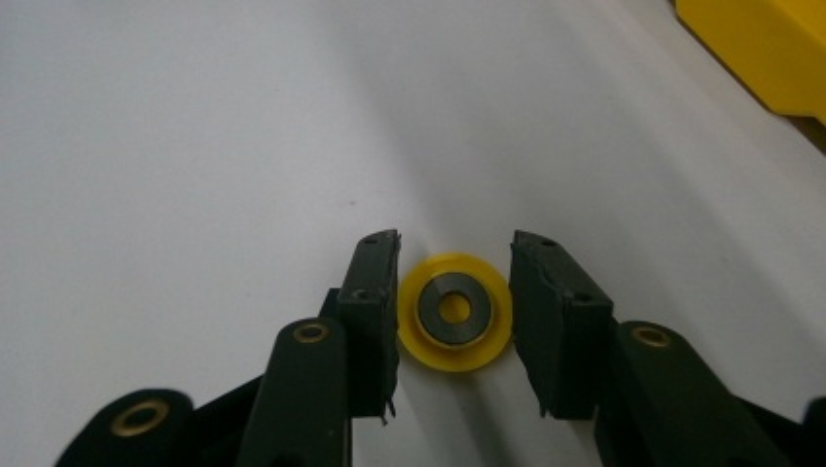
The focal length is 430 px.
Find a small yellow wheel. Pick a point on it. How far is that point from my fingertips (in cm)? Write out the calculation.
Where the fingertips would meet: at (445, 258), depth: about 11.2 cm
Small yellow wheel: at (454, 294), depth: about 8.9 cm
Forward = object depth - fingertip depth = 8.9 - 11.2 = -2.3 cm
Right of the fingertips: about 0.0 cm
Down from the fingertips: about 0.6 cm
Straight-line distance = sqrt(forward^2 + right^2 + down^2) = sqrt((-2.3)^2 + 0.0^2 + 0.6^2) = 2.4 cm
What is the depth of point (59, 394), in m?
0.106
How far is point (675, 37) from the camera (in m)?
0.148
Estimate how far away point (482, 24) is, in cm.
15.2
